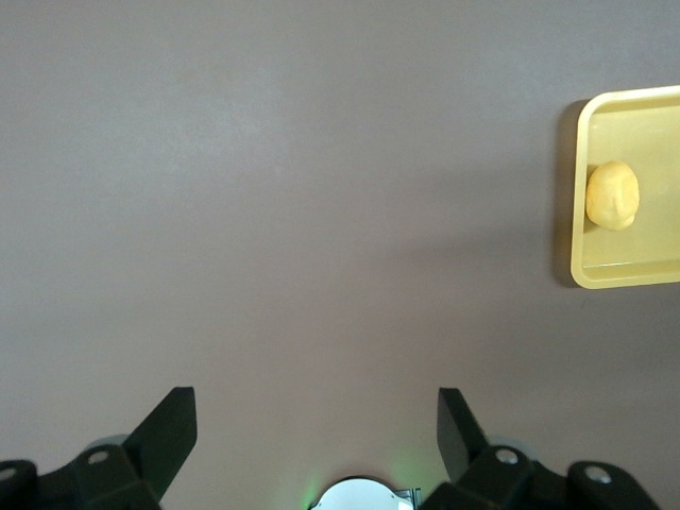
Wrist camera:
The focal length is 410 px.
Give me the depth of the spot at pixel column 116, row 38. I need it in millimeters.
The depth is 528 millimeters.
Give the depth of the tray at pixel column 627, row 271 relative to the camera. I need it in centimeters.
The depth is 58 centimeters.
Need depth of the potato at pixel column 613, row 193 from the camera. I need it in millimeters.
About 523 millimeters from the camera.
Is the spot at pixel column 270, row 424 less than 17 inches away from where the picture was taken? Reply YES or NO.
NO.
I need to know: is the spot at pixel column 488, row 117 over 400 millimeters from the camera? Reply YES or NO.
YES.
